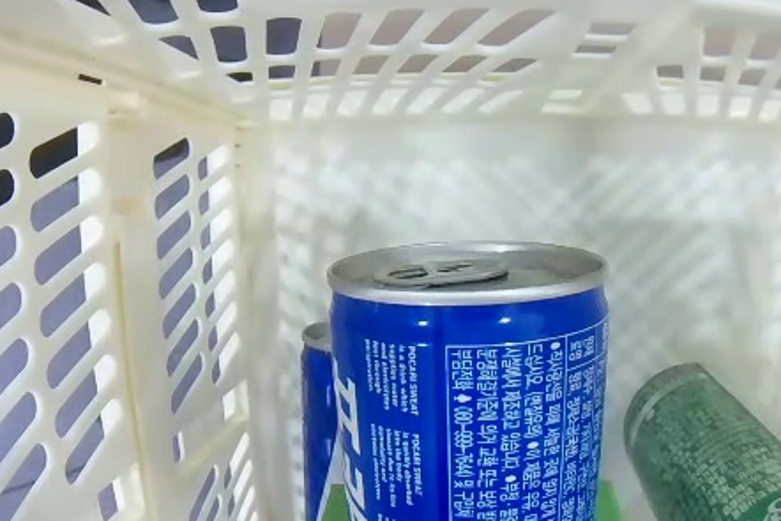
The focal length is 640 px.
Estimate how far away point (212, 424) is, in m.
0.205
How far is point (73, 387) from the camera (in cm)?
12.9
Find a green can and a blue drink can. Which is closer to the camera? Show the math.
Green can: pixel (762, 505), depth ~ 12.8 cm
Blue drink can: pixel (470, 468), depth ~ 10.1 cm
Comparison: 10.1 < 12.8
Closer to the camera: blue drink can
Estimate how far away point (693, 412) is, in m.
0.184
